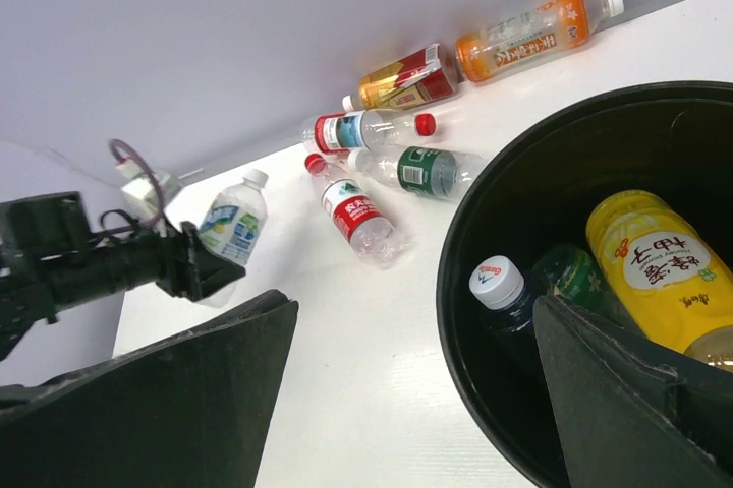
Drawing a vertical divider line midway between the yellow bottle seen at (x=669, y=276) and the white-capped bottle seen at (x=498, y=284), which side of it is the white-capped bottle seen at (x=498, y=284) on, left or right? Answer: left
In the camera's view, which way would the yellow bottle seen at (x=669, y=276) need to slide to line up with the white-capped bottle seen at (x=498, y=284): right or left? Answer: left
